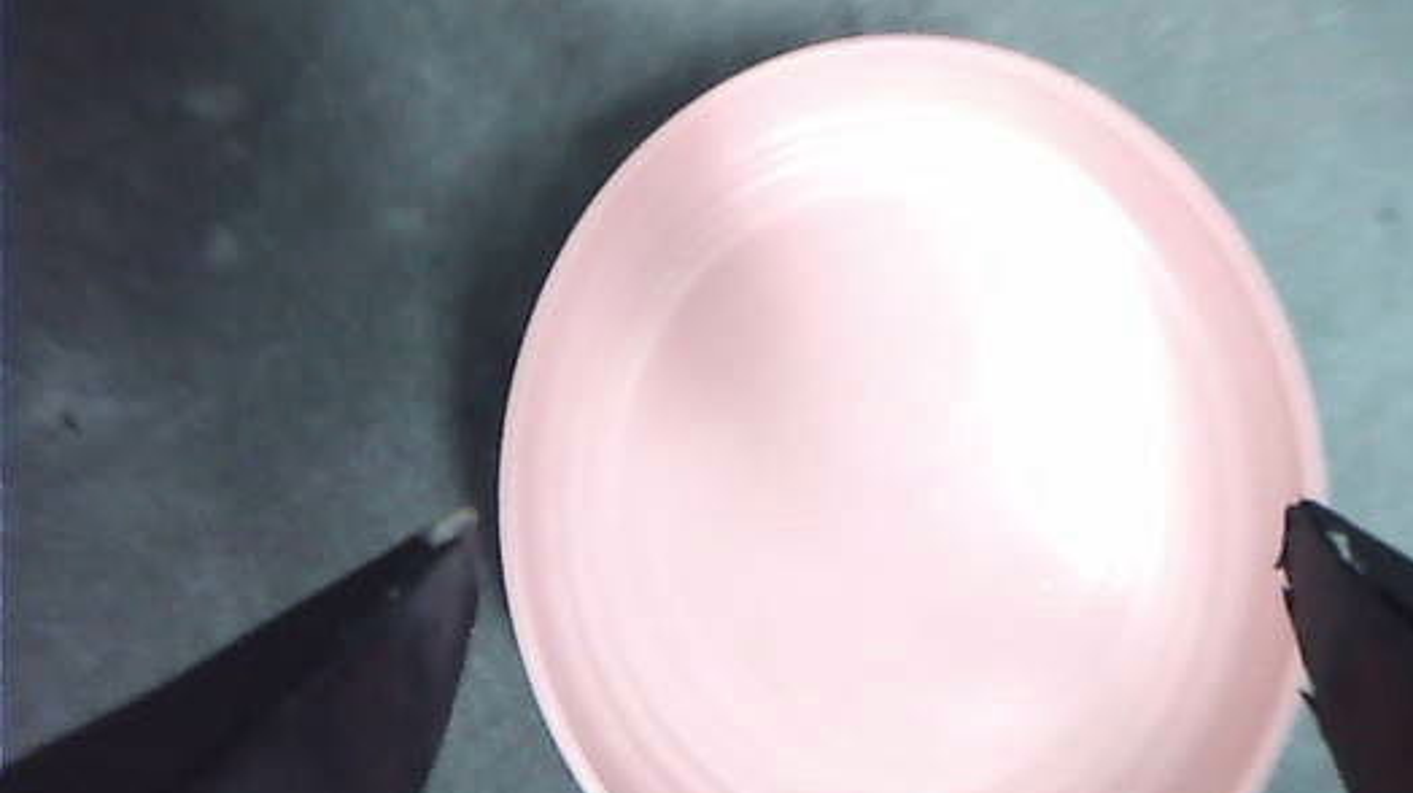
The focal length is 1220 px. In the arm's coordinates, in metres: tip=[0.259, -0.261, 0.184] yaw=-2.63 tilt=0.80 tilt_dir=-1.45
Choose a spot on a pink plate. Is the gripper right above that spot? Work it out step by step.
Pink plate: at (912, 427)
Where the gripper would land: (626, 639)
Error right in the image ≈ 0.066 m
Error up in the image ≈ 0.050 m
Image right, in the arm's axes = (cos(yaw), sin(yaw)) = (cos(-2.63), sin(-2.63)) = (-0.872, -0.490)
Image up, in the arm's axes = (-sin(yaw), cos(yaw)) = (0.490, -0.872)
Move = error right * image right + error up * image up = 0.066 * (-0.872, -0.490) + 0.050 * (0.490, -0.872) = (-0.033, -0.076) m
Goal = tip + move = (0.259, -0.261) + (-0.033, -0.076) = (0.226, -0.337) m
Distance to move = sqrt((-0.033)^2 + (-0.076)^2) = 0.083 m
Lined up (within 0.02 m)? 0.083 >= 0.02, so no
